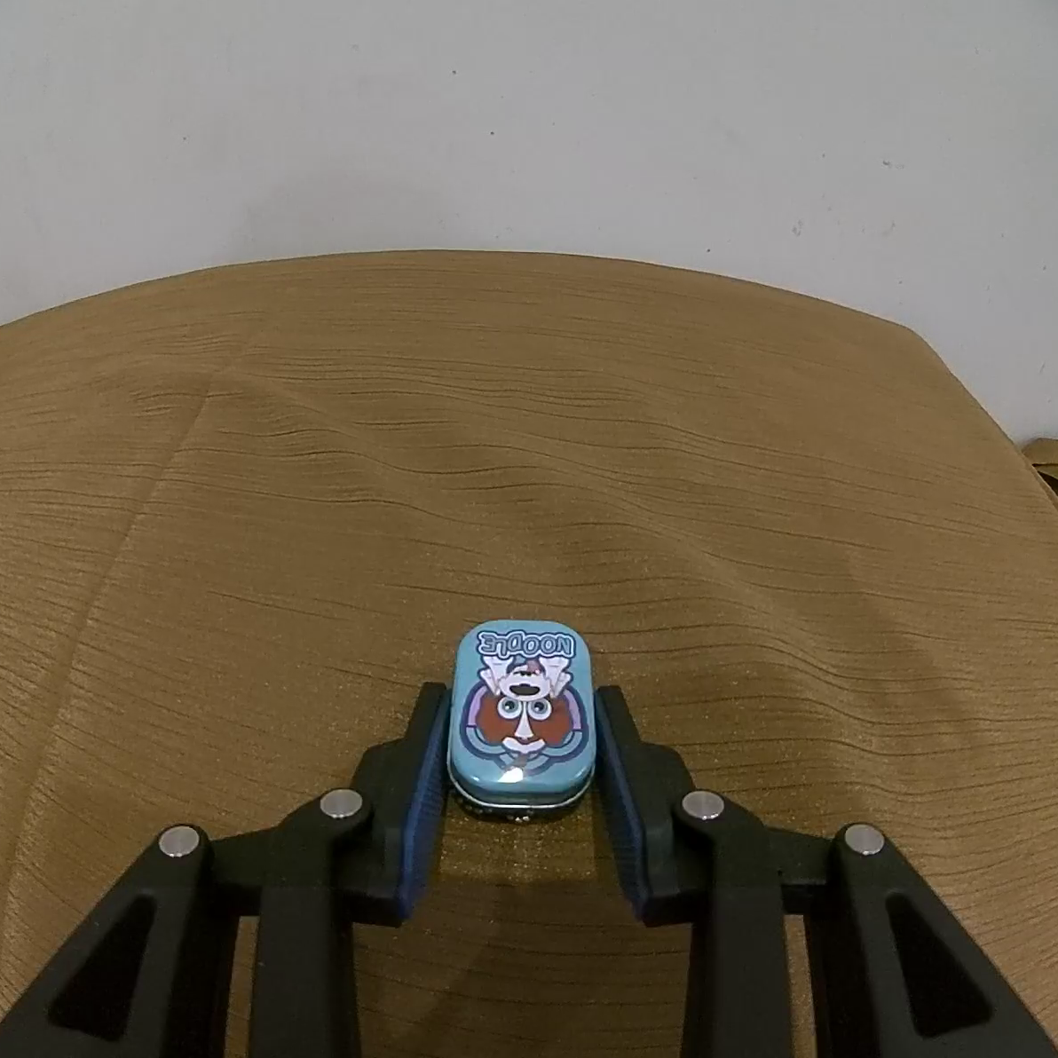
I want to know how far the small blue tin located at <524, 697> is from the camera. 10.3 cm
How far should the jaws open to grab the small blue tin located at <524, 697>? 2.7 cm
